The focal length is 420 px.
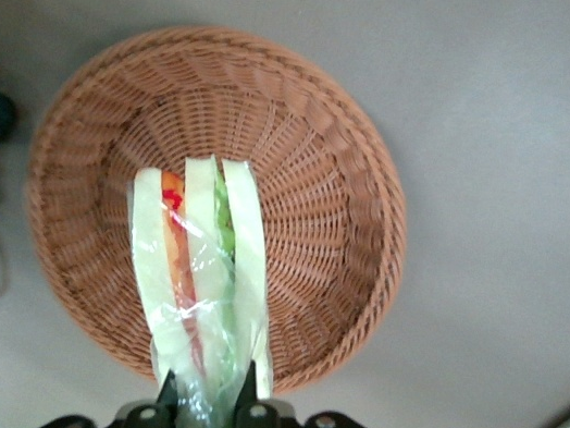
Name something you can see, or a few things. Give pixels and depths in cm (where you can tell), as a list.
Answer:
- clear-wrapped sandwich (195,274)
- round reddish-brown wicker basket (330,164): 32.8 cm

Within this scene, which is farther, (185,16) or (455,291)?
(455,291)

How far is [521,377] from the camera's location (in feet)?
1.236

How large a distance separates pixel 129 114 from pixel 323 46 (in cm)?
16.1

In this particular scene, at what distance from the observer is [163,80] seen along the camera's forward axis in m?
0.314

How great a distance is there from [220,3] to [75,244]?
0.230 metres

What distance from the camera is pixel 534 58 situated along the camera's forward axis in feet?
0.979

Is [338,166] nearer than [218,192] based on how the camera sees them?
No

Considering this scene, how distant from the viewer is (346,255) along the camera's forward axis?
0.347 meters

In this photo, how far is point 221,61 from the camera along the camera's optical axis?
29.0 cm

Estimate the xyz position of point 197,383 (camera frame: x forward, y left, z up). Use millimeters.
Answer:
(136, 29, -55)

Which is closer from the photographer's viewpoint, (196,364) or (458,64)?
(196,364)

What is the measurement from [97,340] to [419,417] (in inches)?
12.02

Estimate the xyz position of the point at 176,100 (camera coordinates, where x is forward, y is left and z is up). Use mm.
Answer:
(329, 86, 89)

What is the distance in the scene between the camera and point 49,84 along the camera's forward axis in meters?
0.348

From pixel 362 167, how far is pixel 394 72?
77mm

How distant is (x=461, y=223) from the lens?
1.118 ft

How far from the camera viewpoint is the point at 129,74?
297mm
